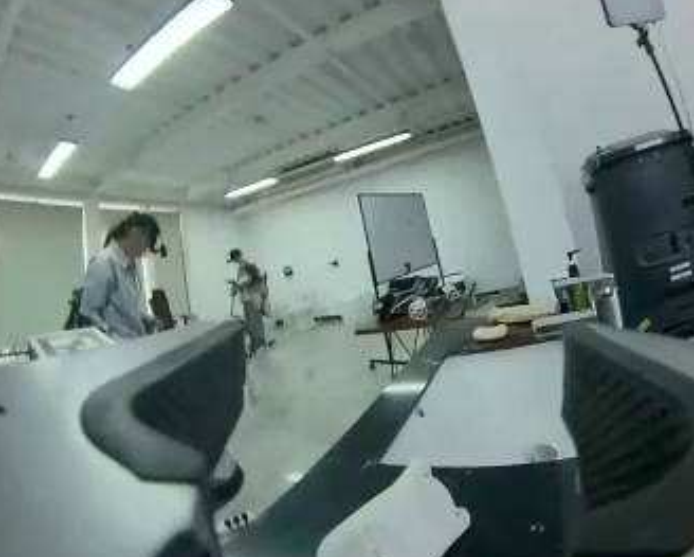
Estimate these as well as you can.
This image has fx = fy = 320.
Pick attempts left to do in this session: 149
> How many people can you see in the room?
I can see two people.
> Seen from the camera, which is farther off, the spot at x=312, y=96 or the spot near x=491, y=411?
the spot at x=312, y=96
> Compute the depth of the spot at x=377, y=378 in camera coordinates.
3.29 m
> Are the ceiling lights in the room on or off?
They are on
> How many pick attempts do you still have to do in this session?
149 pick attempts
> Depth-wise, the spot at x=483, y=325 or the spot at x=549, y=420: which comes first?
the spot at x=549, y=420
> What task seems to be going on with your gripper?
The gripper is held open above a work table, perhaps about to pick up the white object below it, though the exact task isn't clear.
